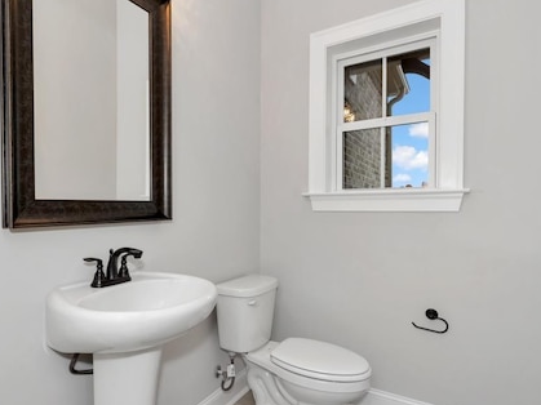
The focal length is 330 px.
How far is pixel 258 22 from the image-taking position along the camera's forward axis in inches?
84.1

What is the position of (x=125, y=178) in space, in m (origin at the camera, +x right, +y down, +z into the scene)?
(-0.58, -0.09, 1.24)

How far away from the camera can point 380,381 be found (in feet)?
6.05

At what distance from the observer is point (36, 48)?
0.93m

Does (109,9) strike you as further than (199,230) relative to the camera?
No

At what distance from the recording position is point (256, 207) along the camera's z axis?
2106 mm

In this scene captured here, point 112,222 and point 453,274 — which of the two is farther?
point 453,274

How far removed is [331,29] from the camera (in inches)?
77.4

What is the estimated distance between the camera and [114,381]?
3.12 feet

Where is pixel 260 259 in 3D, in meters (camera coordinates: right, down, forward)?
(-0.08, 0.38, 2.14)

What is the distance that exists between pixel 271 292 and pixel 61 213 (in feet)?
3.87

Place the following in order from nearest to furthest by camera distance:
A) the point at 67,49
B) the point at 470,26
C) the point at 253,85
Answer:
the point at 67,49
the point at 470,26
the point at 253,85

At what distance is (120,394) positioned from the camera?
0.95 m

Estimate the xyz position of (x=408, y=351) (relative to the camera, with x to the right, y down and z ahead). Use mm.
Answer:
(699, 779, 1786)

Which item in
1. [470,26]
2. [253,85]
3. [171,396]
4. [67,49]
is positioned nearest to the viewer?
[67,49]

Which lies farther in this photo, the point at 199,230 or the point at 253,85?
the point at 253,85

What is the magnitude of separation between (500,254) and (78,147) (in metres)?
1.84

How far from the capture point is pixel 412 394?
1.78 metres

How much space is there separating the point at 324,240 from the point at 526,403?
44.1 inches

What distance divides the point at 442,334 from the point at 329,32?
1.72 meters

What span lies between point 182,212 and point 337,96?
124 centimetres

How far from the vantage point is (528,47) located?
5.26ft

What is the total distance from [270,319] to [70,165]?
4.24 ft
